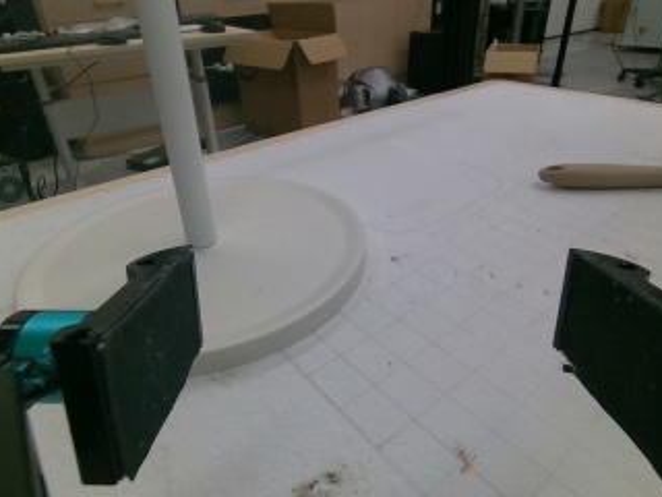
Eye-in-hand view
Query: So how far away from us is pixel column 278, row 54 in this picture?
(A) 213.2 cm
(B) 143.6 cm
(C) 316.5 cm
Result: A
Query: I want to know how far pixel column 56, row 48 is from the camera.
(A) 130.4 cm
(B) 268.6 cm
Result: A
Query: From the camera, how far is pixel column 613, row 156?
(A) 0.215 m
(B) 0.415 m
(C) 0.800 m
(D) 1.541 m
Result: B
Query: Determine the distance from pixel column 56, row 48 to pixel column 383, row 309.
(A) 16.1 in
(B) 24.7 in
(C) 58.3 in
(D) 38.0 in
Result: C
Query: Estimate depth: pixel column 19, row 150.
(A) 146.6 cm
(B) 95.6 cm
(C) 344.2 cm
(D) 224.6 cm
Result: D
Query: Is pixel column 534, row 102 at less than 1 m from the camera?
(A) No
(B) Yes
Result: B
